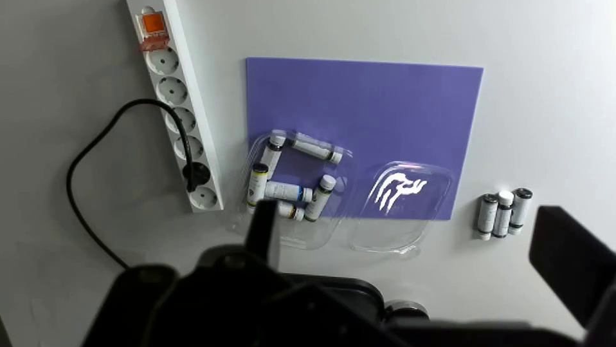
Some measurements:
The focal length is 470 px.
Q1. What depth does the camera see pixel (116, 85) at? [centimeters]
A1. 65.3 cm

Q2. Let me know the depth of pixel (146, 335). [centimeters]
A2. 9.1 cm

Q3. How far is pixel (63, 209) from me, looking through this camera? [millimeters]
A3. 759 mm

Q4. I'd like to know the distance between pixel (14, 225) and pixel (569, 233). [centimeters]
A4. 84.3 cm

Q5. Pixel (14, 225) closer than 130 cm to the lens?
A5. Yes

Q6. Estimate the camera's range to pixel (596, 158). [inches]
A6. 28.1 in

